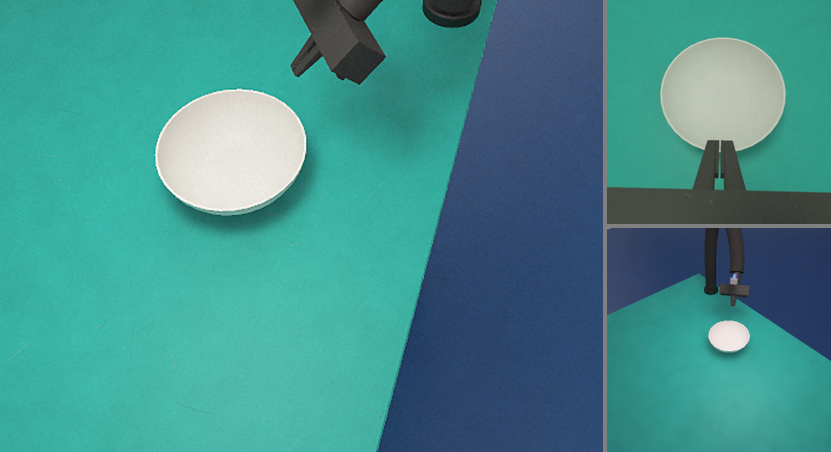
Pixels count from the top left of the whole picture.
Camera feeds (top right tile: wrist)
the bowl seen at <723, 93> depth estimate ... 28.9 centimetres
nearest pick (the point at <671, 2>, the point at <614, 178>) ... the point at <614, 178>
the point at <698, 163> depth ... 25.6 centimetres
